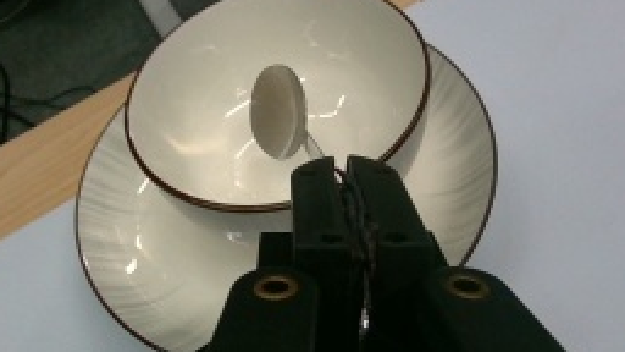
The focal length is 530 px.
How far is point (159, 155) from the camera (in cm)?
20.1
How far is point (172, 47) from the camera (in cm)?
22.0
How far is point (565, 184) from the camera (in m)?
0.23
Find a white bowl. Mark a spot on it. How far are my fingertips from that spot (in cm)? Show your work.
Where the fingertips would meet: pixel (337, 195), depth ≈ 11.2 cm
White bowl: pixel (321, 28), depth ≈ 22.7 cm
Forward = object depth − fingertip depth = 22.7 − 11.2 = 11.5 cm
Right of the fingertips ≈ 0.3 cm
Down from the fingertips ≈ -7.0 cm
Distance = √(forward² + right² + down²) = √(11.5² + 0.3² + (-7.0)²) = 13.5 cm
